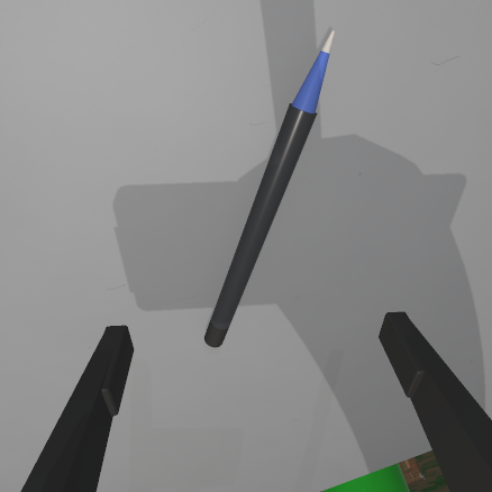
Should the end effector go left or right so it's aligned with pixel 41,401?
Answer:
Easy: left.
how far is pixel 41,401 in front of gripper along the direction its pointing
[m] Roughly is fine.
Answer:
0.03 m along the approach axis.
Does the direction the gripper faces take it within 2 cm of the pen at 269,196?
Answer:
no
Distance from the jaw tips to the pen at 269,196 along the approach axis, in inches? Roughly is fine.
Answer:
Roughly 1 in.
